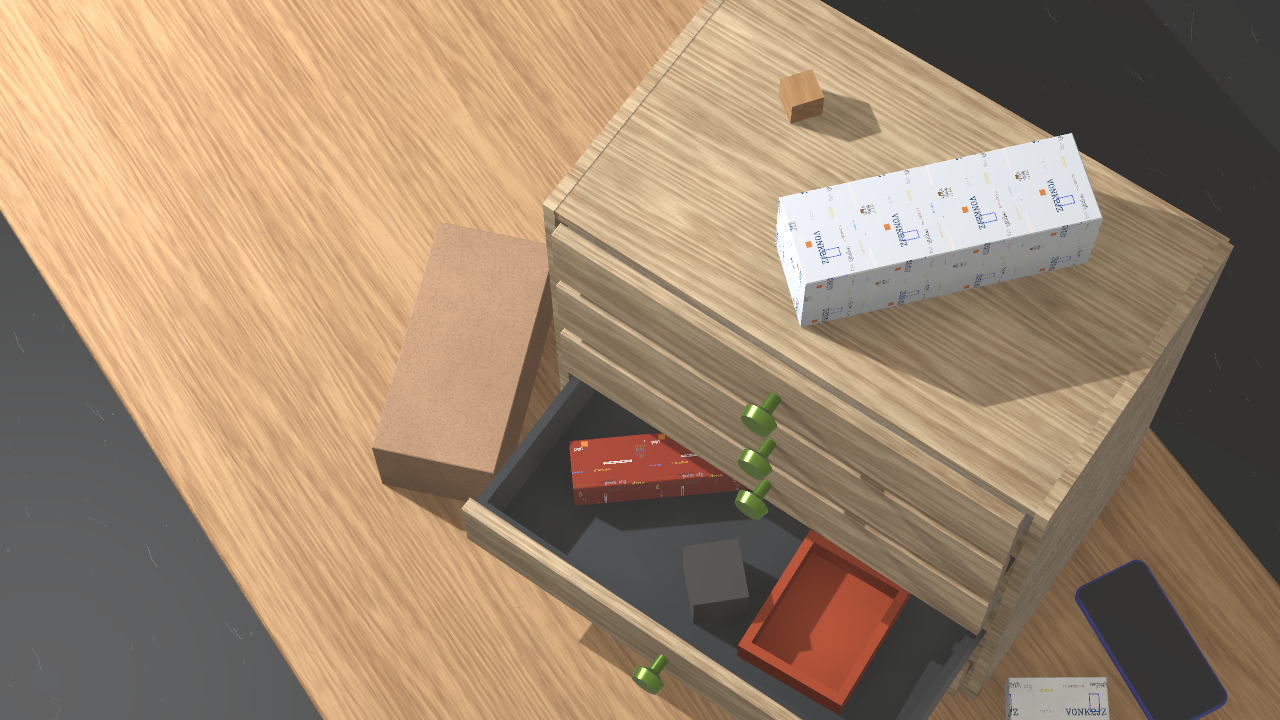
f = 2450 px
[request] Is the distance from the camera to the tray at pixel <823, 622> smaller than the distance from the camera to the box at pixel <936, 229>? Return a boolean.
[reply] False
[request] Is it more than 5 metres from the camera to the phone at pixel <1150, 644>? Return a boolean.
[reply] False
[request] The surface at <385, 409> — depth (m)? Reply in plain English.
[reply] The image puts the surface at <385, 409> at a depth of 2.11 metres.
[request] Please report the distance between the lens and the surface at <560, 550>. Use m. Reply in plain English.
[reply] The surface at <560, 550> has a depth from the camera of 2.05 metres.
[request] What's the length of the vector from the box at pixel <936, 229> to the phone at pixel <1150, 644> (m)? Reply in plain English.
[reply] Taking depth into account, the box at pixel <936, 229> and the phone at pixel <1150, 644> are 0.57 metres apart.
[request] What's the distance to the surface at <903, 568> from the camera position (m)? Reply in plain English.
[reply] Measured from the camera, the surface at <903, 568> is 1.90 metres away.
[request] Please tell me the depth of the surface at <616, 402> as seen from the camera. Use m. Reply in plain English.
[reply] The surface at <616, 402> is at a depth of 2.01 metres.
